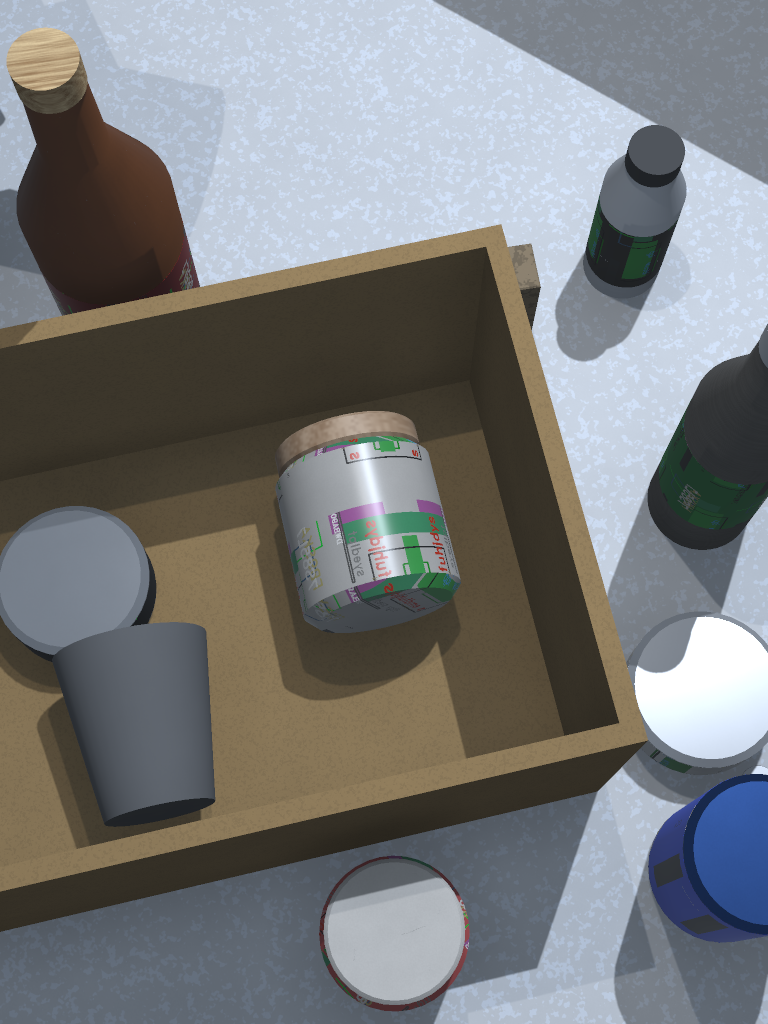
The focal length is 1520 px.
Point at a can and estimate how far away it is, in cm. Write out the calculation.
Location: (701, 692)
Opposite edges: (696, 612), (696, 774)
Apparent size = 774 - 612 = 162 px
Physical size ≈ 8.6 cm
Distance = focal length × physical size / apparent size = 1520 × 8.6 / 162 = 80.7 cm
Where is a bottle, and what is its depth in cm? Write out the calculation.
Location: (636, 214)
Opposite edges: (599, 198), (676, 224)
Apparent size = √((676 - 599)² + (224 - 198)²) = 81 px
Physical size ≈ 4.5 cm
Distance = focal length × physical size / apparent size = 1520 × 4.5 / 81 = 84.4 cm
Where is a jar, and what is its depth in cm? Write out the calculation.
Location: (394, 933)
Opposite edges: (360, 865), (428, 1002)
Apparent size = √((428 - 360)² + (1002 - 865)²) = 153 px
Physical size ≈ 7.2 cm
Distance = focal length × physical size / apparent size = 1520 × 7.2 / 153 = 71.5 cm
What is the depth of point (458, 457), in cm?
88.3
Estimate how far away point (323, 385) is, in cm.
85.6
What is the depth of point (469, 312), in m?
0.807
